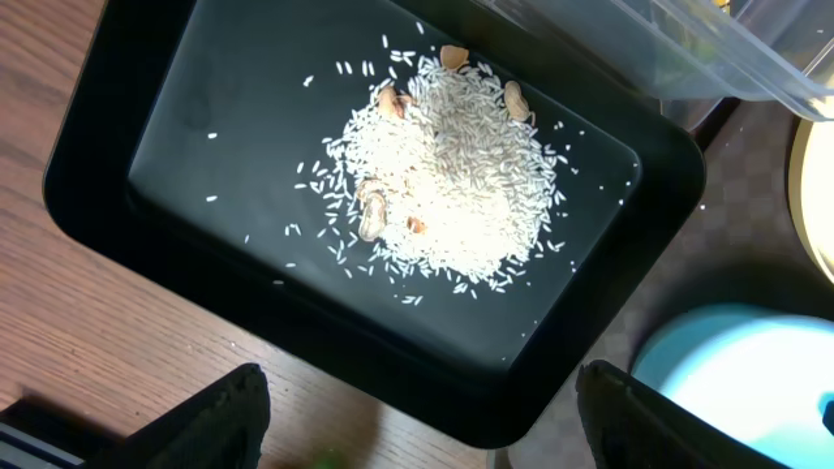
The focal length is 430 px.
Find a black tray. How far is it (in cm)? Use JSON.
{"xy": [467, 360], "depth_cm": 25.5}
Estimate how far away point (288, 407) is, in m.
0.267
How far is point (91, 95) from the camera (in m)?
0.195
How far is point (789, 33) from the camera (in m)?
0.202
